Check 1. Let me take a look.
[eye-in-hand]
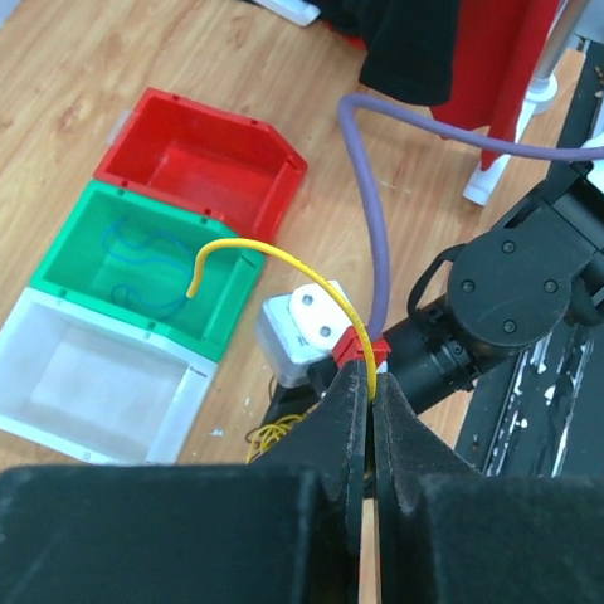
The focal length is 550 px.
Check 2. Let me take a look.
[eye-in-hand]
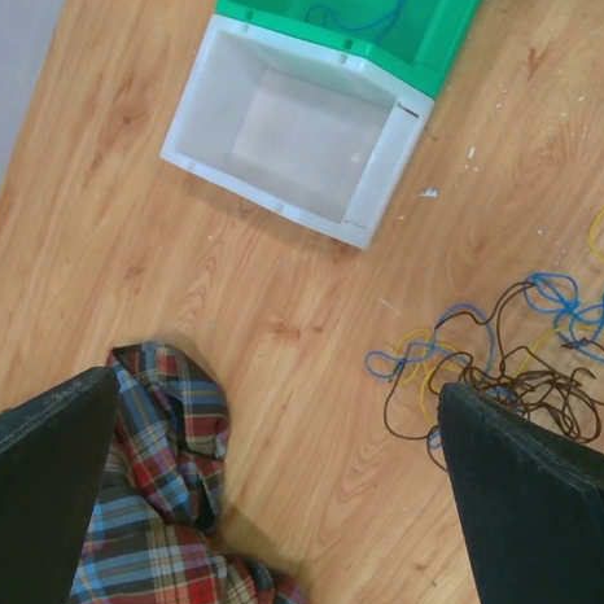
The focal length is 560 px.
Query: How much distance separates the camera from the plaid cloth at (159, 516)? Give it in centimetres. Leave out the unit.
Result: 46.4
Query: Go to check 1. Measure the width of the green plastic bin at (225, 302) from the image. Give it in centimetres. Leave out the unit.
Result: 12.0
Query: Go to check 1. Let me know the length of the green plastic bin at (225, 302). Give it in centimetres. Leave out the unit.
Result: 18.4
